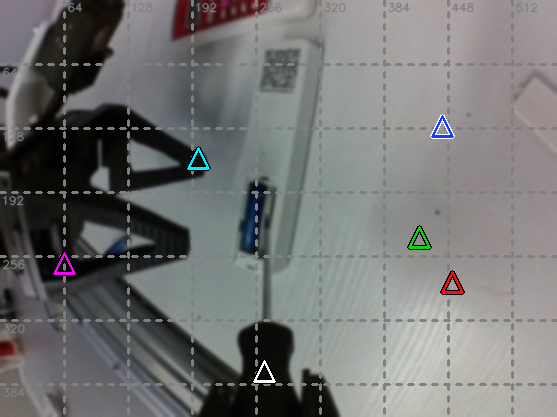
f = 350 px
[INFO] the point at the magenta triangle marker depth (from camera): 6 inches
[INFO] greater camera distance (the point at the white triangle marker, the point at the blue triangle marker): the point at the blue triangle marker
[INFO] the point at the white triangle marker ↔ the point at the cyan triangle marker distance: 7 inches
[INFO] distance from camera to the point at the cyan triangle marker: 9 inches
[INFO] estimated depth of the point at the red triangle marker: 7 inches
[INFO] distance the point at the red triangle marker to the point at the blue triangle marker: 3 inches
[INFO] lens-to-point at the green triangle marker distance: 7 inches
